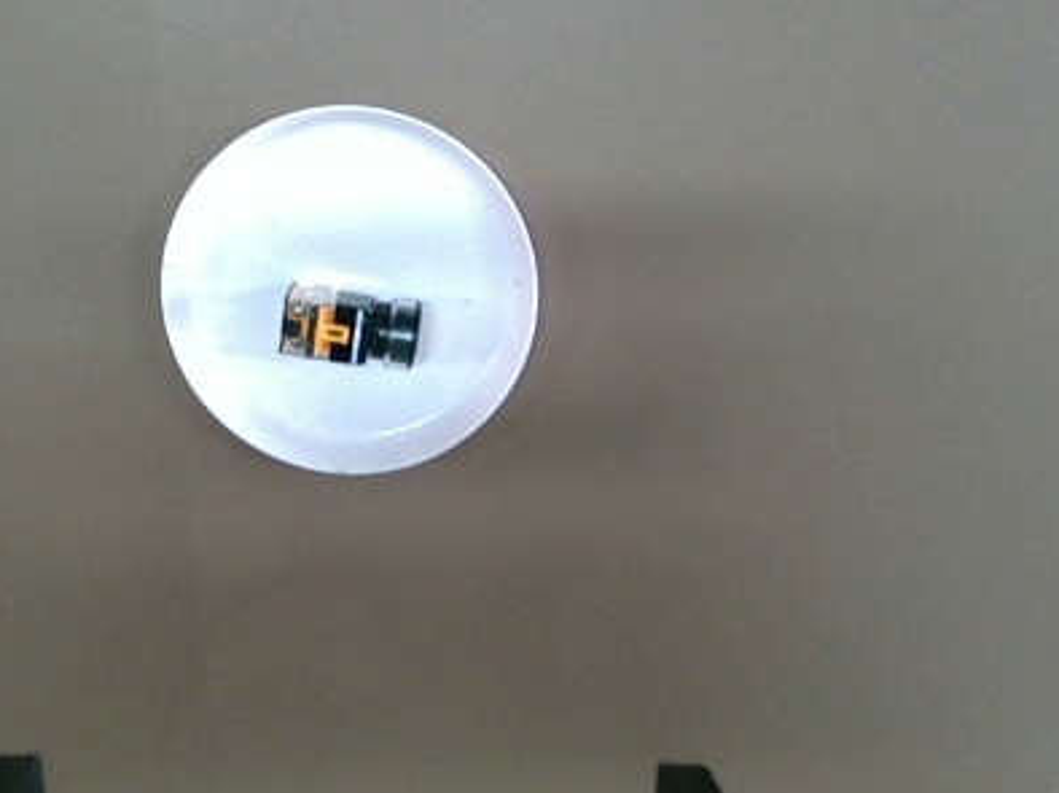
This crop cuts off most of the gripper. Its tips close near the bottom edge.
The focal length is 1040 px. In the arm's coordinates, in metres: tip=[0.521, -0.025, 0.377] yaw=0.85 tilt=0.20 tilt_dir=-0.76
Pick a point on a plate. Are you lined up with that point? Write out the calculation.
Plate: pixel (353, 202)
Going straight down, the gripper lands at: (403, 302)
Offset right in the image ≈ -0.024 m
Offset up in the image ≈ 0.047 m
Image right, in the arm's axes = (cos(yaw), sin(yaw)) = (cos(0.85), sin(0.85)) = (0.660, 0.751)
Image up, in the arm's axes = (-sin(yaw), cos(yaw)) = (-0.751, 0.660)
Move = offset right * image right + offset up * image up = -0.024 * (0.660, 0.751) + 0.047 * (-0.751, 0.660) = (-0.051, 0.013) m
New position = tip + move = (0.521, -0.025) + (-0.051, 0.013) = (0.470, -0.012) m
Distance to move = sqrt((-0.051)^2 + 0.013^2) = 0.053 m
Lined up (within 0.02 m)? 0.053 >= 0.02, so no
